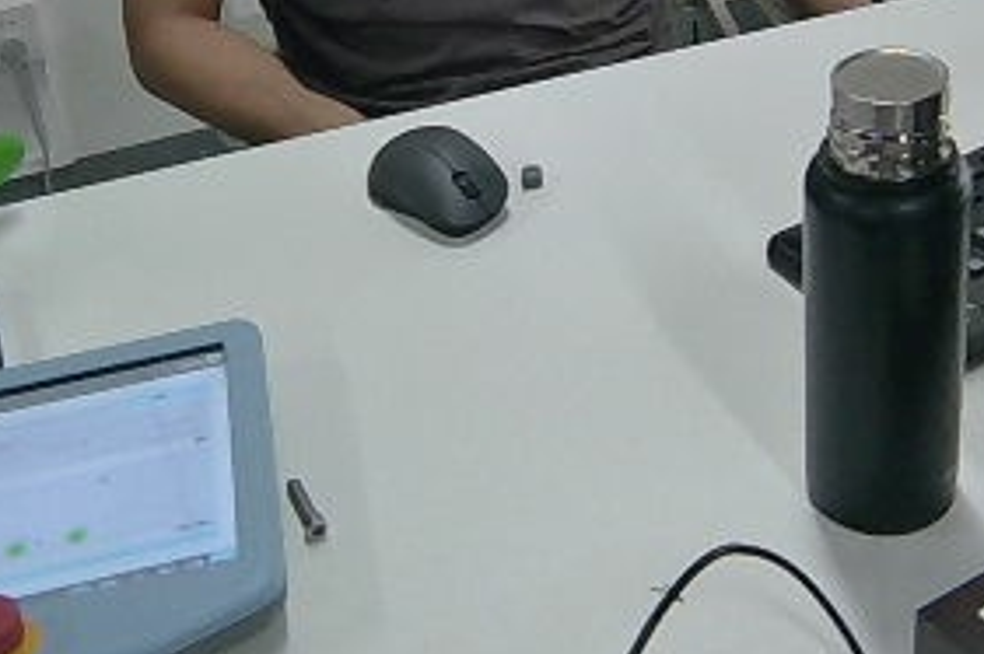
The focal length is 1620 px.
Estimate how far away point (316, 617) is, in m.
0.739
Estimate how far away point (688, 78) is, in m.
1.137
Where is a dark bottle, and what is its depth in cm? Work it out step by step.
Location: (891, 190)
Endpoints: (803, 290), (964, 290)
Size in pixels = 964 - 803 = 161 px
Real size ≈ 6.8 cm
Depth = focal length · real size / size in pixels = 1620 · 6.8 / 161 = 68.4 cm
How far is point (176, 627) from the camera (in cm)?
69.7
